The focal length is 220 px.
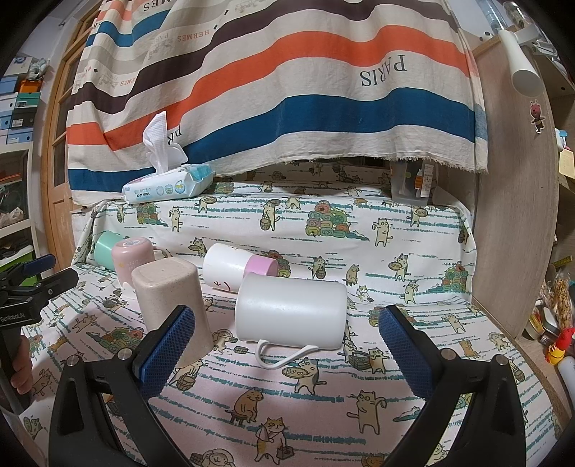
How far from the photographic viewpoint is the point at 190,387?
6.57 inches

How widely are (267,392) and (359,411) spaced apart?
88mm

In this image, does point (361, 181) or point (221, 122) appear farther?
point (361, 181)

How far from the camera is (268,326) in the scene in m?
0.208

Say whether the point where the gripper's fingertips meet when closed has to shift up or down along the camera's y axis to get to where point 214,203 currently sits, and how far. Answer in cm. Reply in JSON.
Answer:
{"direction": "up", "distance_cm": 11.1}

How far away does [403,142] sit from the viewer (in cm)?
27.5

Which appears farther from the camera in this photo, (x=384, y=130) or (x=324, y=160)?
(x=324, y=160)

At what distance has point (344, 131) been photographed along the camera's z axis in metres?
0.333

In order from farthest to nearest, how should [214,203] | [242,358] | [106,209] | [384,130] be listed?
[106,209], [214,203], [384,130], [242,358]

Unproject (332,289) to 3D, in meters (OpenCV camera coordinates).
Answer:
(0.047, 0.048, 0.221)

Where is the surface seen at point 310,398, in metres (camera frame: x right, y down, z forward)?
(0.021, 0.143, 0.165)

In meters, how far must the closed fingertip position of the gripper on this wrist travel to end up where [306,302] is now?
0.085

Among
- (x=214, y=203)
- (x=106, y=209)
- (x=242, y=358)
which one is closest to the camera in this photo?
(x=242, y=358)

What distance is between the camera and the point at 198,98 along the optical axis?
385 mm

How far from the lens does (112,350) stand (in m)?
0.186

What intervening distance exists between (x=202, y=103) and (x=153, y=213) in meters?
0.267

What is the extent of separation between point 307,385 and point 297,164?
461mm

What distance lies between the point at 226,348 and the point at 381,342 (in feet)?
0.623

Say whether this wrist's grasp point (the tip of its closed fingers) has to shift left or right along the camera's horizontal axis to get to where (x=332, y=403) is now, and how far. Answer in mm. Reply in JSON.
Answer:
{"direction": "right", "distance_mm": 39}

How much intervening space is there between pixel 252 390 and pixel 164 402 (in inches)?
3.45

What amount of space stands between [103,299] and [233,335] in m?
0.265

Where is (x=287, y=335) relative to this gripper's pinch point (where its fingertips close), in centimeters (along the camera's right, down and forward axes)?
(-0.1, 5.6, 7.9)

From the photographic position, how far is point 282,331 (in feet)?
0.681

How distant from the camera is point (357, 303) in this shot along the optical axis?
34.4 centimetres

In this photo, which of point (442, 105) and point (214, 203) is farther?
point (214, 203)

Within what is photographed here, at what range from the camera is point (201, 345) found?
0.684 ft

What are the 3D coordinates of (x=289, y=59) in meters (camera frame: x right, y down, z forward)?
(0.003, -0.312, 0.280)
